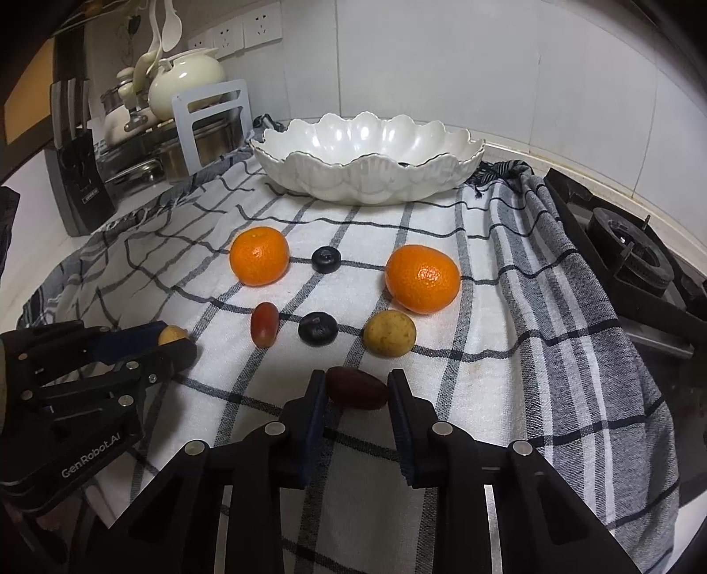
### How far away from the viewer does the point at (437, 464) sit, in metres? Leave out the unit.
0.066

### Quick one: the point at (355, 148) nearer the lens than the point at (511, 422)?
no

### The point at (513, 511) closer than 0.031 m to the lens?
no

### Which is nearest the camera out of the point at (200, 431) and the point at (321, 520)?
point at (321, 520)

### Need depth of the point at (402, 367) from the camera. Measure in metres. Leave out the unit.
0.144

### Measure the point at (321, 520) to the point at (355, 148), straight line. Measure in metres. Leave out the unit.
0.444

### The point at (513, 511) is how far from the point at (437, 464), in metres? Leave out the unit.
0.028

